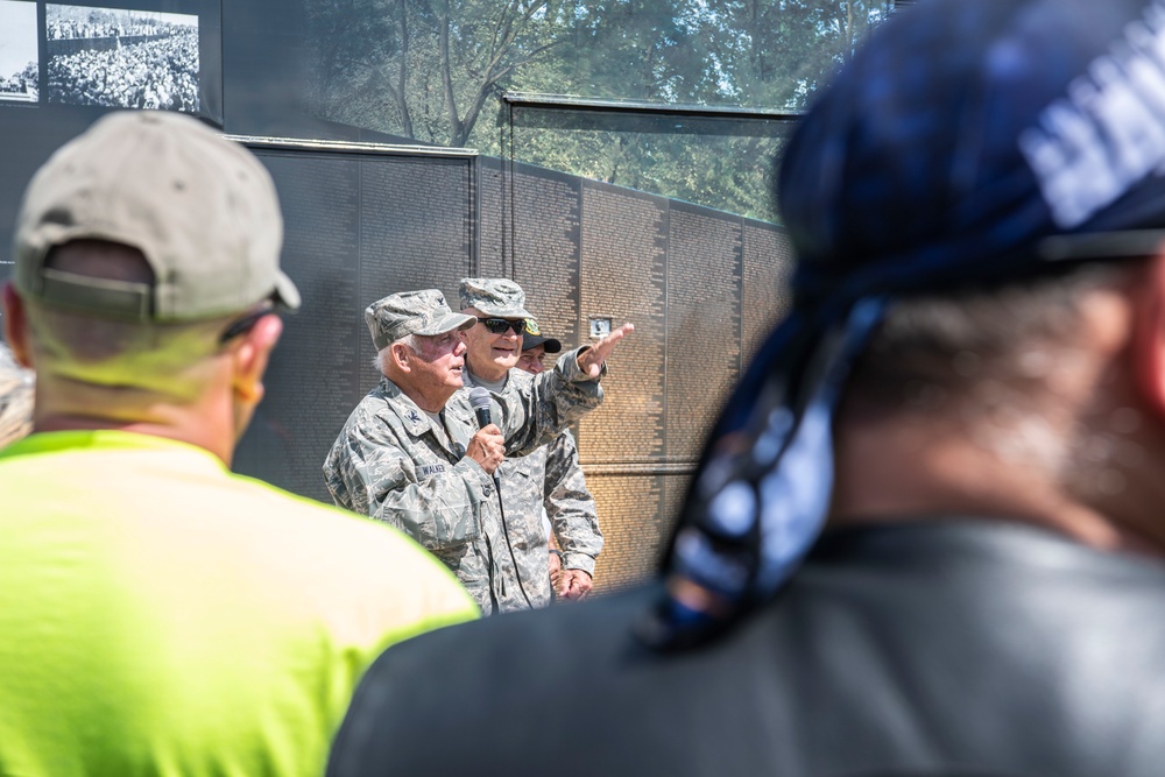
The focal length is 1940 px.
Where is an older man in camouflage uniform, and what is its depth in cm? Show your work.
Position in the image: (445, 440)
Edges: (438, 291), (482, 610)
Apparent size = sqrt((482 - 438)^2 + (610 - 291)^2) = 322 px
True size: about 69.0 cm
Depth = focal length * true size / apparent size = 1940 * 69.0 / 322 = 415.7 cm
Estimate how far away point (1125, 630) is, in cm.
179.4
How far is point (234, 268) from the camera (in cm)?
225.9
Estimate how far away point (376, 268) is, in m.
4.793
